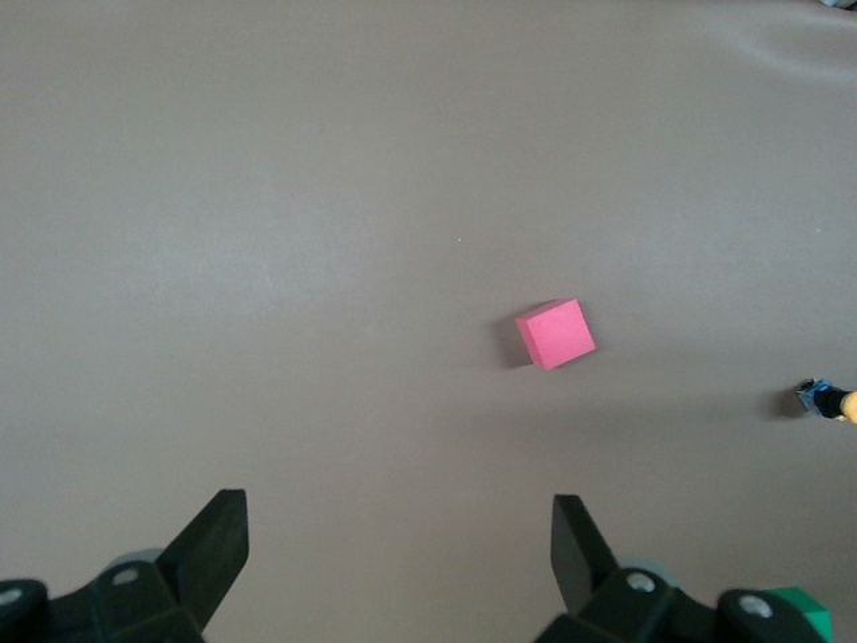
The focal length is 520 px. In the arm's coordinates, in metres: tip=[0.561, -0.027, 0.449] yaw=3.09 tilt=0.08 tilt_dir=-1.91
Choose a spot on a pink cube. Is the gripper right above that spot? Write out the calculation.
Pink cube: pixel (556, 332)
Spot straight below the gripper: (416, 375)
Error right in the image ≈ 0.152 m
Error up in the image ≈ 0.050 m
Image right, in the arm's axes = (cos(yaw), sin(yaw)) = (cos(3.09), sin(3.09)) = (-0.999, 0.052)
Image up, in the arm's axes = (-sin(yaw), cos(yaw)) = (-0.052, -0.999)
Move = error right · image right + error up · image up = 0.152 · (-0.999, 0.052) + 0.050 · (-0.052, -0.999) = (-0.154, -0.042) m
New position = tip + move = (0.561, -0.027) + (-0.154, -0.042) = (0.407, -0.069) m
Distance to move = √((-0.154)² + (-0.042)²) = 0.160 m
Lined up (within 0.02 m)? 0.160 ≥ 0.02, so no
